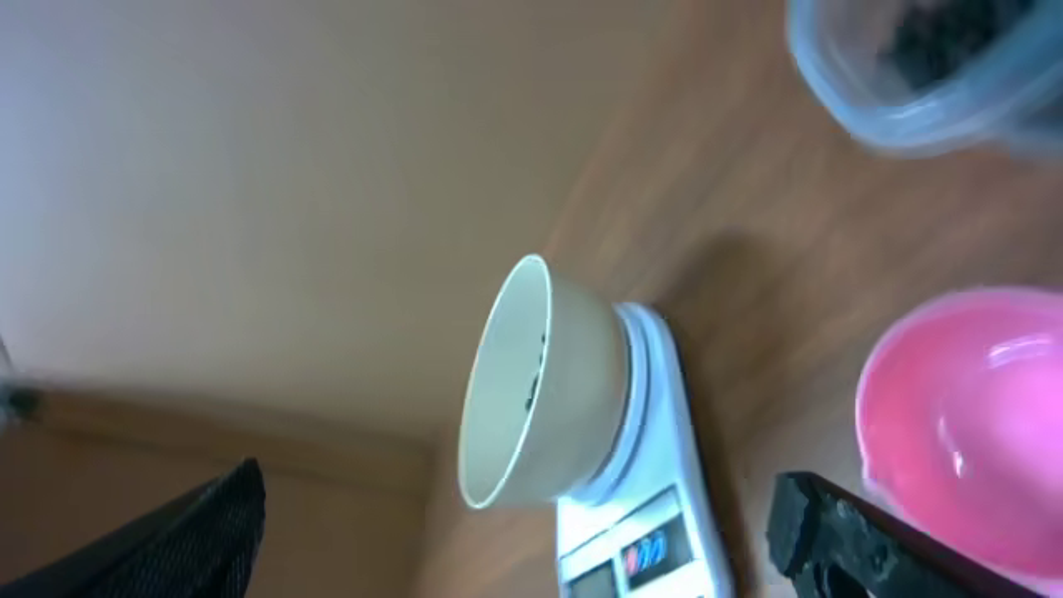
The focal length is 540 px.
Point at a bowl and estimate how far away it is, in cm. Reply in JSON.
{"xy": [548, 379], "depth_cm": 28.1}
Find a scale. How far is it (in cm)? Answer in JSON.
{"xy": [640, 547], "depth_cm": 29.9}
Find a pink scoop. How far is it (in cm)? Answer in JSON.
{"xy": [960, 381], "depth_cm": 16.2}
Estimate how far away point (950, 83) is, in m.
0.137
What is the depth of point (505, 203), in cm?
67.2
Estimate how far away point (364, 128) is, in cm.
59.7
